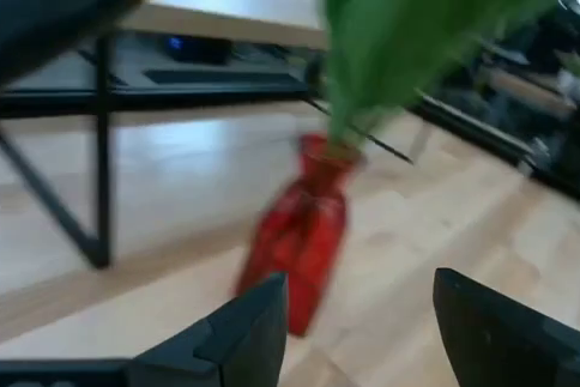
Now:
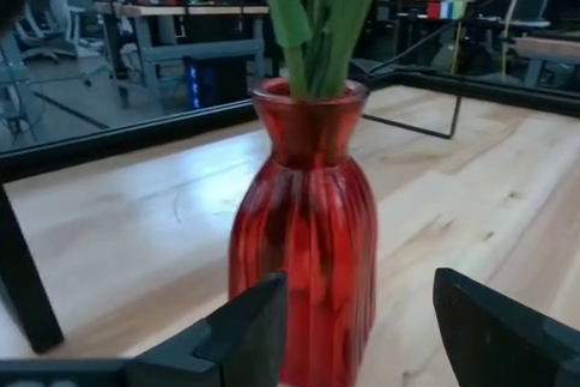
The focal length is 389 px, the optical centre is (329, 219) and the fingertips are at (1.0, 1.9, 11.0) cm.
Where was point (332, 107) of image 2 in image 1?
[348, 162]
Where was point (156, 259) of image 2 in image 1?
[182, 214]
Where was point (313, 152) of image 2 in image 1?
[324, 186]
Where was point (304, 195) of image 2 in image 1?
[310, 211]
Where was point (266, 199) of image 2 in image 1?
[285, 209]
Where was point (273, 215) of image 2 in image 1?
[287, 220]
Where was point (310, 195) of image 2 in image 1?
[314, 213]
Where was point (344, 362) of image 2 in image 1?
[308, 313]
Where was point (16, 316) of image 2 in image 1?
[73, 238]
